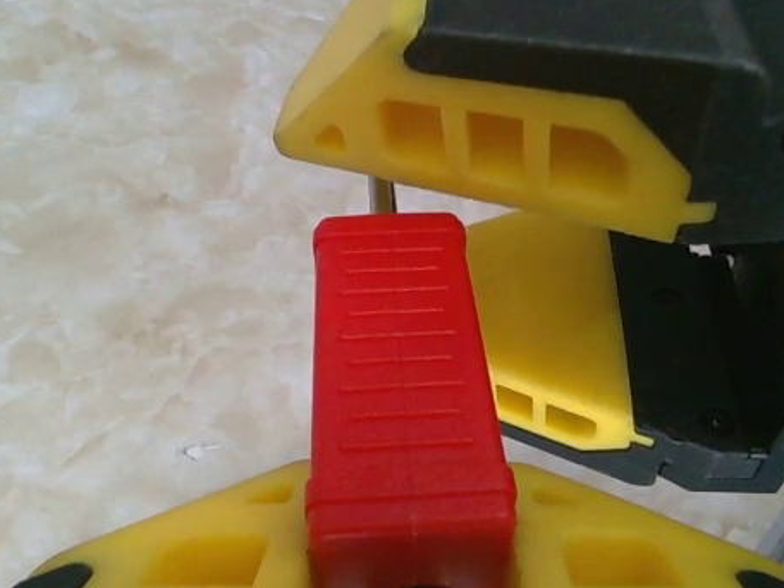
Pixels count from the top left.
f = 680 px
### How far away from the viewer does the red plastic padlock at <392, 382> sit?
75mm

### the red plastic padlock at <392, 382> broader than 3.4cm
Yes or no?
No

